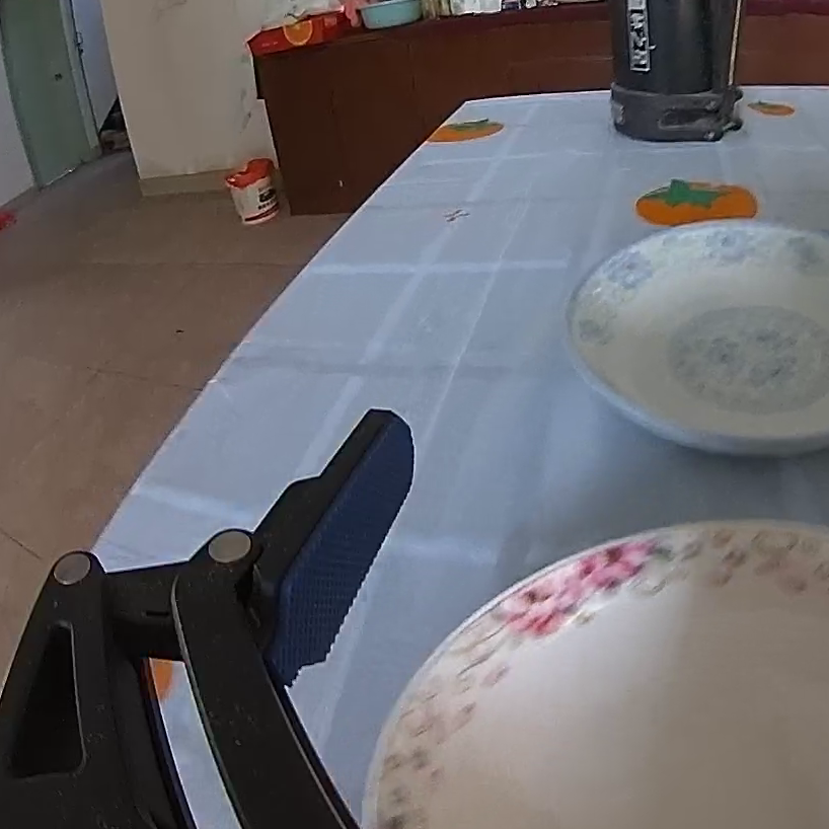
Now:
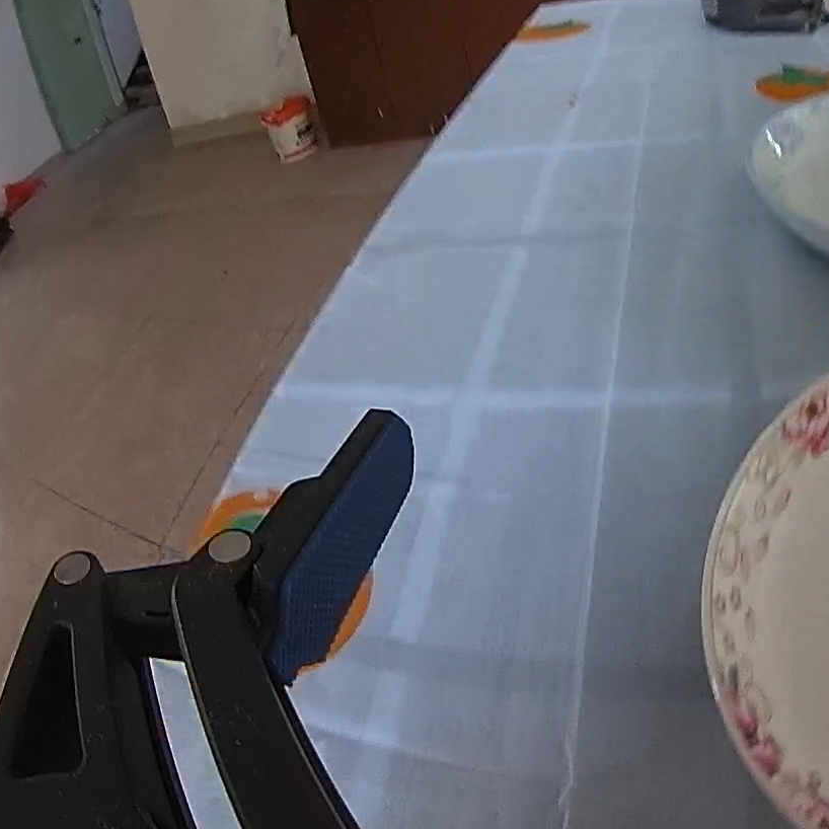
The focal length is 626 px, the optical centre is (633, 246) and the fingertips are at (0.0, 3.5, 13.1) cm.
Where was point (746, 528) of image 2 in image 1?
[443, 697]
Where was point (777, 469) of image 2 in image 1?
[489, 647]
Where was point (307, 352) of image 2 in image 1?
[163, 455]
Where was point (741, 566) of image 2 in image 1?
[433, 730]
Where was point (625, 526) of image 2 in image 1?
[373, 672]
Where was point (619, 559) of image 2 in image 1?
[361, 701]
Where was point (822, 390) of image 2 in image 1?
[546, 579]
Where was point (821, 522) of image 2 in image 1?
[537, 701]
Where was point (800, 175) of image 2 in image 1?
[635, 316]
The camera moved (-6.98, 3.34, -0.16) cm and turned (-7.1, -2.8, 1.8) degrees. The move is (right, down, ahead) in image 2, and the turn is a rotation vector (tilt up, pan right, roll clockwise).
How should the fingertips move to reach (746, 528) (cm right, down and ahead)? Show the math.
Same point in image 1: (443, 697)
Lens distortion: too large to triangulate
Depth by eye ≈ 14.8 cm
Right of the camera ≈ 2.9 cm
Down from the camera ≈ 7.3 cm
From the fingertips = (right, down, depth) − fingertips = (2.9, 7.3, 14.8) − (0.0, 3.5, 13.1) = (2.9, 3.8, 1.7) cm
Would the fingertips close on that exact spot? no
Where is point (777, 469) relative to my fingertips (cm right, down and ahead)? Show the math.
Same point in image 1: (489, 647)
Lens distortion: too large to triangulate
Depth by eye ≈ 16.3 cm
Right of the camera ≈ 4.0 cm
Down from the camera ≈ 6.2 cm
From the fingertips = (right, down, depth) − fingertips = (4.0, 6.2, 16.3) − (0.0, 3.5, 13.1) = (4.0, 2.7, 3.2) cm
Would the fingertips close on that exact spot? no
